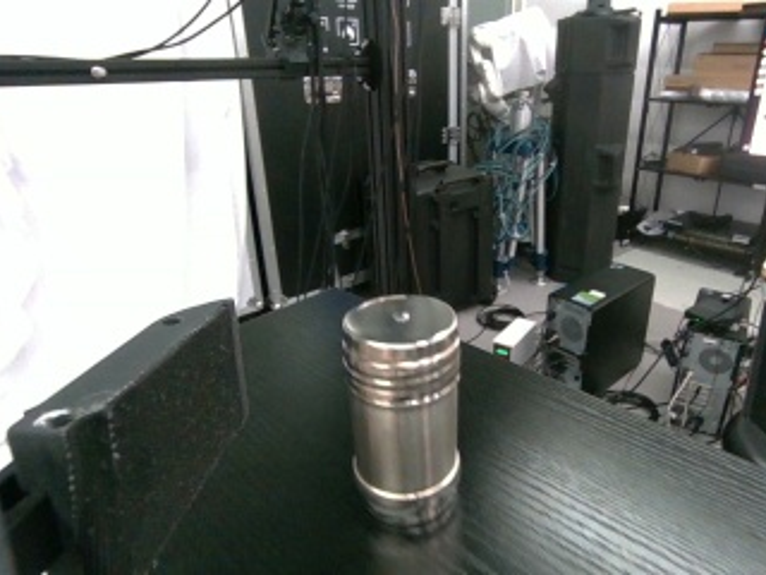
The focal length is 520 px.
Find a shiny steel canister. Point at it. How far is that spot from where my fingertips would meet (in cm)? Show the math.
Where the fingertips would meet: at (486, 316), depth ≈ 11.2 cm
Shiny steel canister: at (400, 331), depth ≈ 17.5 cm
Ahead = object depth − fingertip depth = 17.5 − 11.2 = 6.3 cm
Right of the fingertips ≈ -2.4 cm
Down from the fingertips ≈ 0.9 cm
Total distance = √(ahead² + right² + down²) = √(6.3² + (-2.4)² + 0.9²) = 6.8 cm
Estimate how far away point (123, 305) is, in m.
1.588
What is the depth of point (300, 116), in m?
1.876
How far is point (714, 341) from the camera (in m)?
1.427
